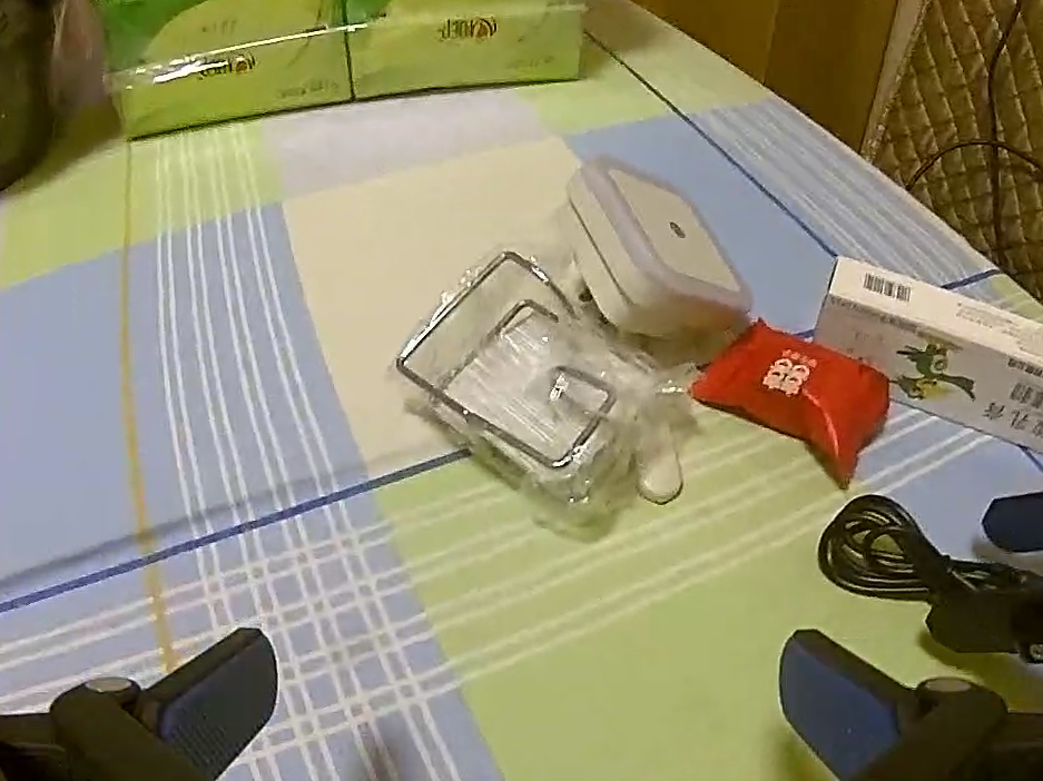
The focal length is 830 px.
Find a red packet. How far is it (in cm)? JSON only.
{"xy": [790, 385], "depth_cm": 26.6}
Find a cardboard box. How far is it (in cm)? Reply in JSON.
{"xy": [1032, 385], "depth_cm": 25.8}
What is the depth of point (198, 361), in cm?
29.4
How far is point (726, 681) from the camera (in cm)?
21.7
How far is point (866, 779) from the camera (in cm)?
7.4
